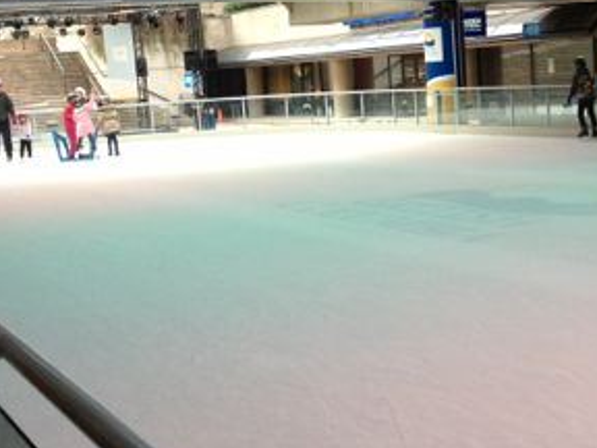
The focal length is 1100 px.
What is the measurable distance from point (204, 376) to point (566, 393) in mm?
1668

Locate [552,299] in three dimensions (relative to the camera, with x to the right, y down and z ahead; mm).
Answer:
(1482, 441, 6371)

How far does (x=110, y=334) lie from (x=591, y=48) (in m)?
31.0

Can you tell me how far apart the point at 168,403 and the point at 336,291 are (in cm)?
237

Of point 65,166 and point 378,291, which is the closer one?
point 378,291

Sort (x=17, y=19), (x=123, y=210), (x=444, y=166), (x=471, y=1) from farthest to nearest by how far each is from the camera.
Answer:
1. (x=17, y=19)
2. (x=471, y=1)
3. (x=444, y=166)
4. (x=123, y=210)

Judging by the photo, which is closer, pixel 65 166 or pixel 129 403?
pixel 129 403

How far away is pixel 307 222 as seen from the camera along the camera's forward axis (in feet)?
33.5

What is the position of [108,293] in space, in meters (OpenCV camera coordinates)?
(-1.25, 0.46, 7.36)

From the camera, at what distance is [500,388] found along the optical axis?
4695 millimetres

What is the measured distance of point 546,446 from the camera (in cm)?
395

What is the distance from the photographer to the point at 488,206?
10.7 meters

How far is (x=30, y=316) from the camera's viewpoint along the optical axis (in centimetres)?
682

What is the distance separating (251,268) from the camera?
797 cm

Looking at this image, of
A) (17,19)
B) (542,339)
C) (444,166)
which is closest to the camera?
(542,339)

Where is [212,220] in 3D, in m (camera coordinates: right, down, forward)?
(-0.83, -0.03, 10.81)

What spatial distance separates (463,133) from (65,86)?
25.2m

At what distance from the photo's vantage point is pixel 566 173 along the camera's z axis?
44.1 feet

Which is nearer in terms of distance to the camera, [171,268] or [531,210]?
[171,268]

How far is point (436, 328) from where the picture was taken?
585 cm

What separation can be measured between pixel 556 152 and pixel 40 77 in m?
32.5

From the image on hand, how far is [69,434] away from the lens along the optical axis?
433 centimetres

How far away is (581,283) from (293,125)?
24576mm
